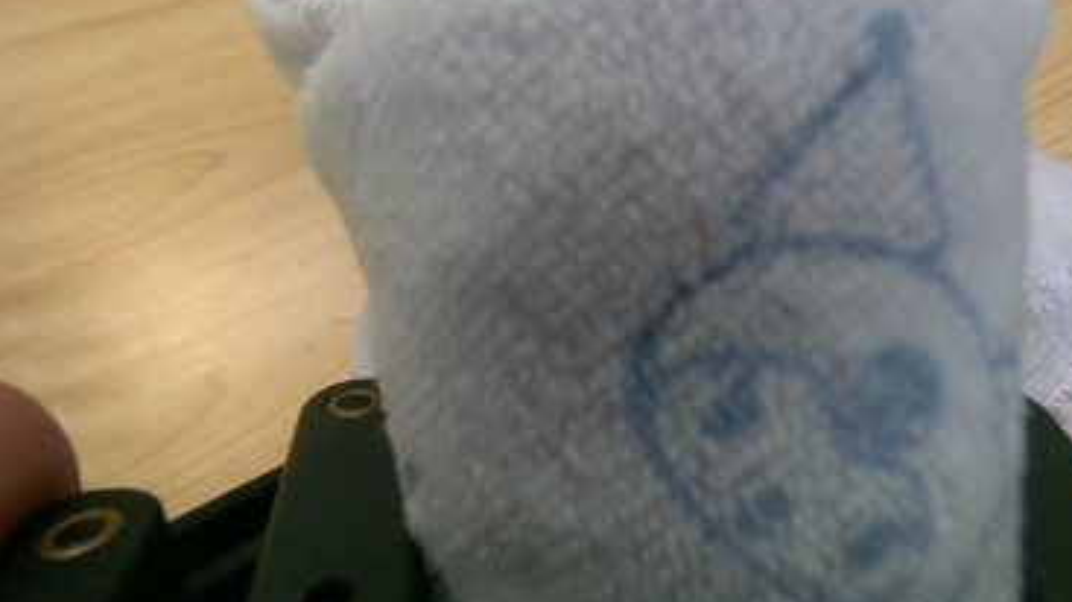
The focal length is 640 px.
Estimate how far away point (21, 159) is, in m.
0.18
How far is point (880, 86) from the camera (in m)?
0.05
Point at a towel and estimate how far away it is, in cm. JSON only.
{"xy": [667, 144], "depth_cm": 5.1}
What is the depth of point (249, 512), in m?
0.08
